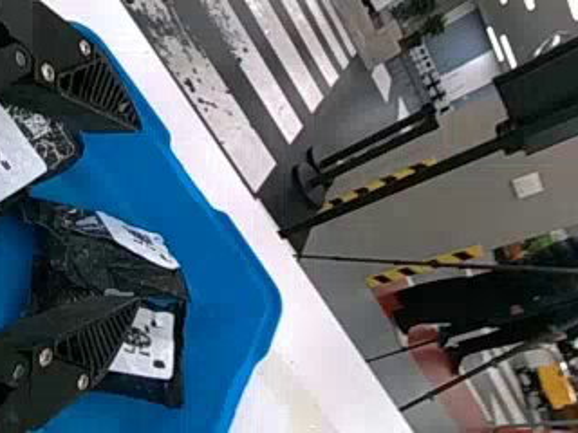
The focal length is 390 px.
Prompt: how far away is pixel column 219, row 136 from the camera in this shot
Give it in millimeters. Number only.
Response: 1985

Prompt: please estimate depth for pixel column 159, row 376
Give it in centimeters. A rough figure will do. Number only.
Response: 29

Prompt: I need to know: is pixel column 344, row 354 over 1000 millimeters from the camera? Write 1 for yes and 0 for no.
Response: 0

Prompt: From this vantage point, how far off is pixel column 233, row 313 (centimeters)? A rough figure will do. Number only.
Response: 40

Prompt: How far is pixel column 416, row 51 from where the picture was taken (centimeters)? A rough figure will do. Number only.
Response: 905

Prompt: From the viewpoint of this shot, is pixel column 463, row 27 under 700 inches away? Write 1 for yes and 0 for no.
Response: 1

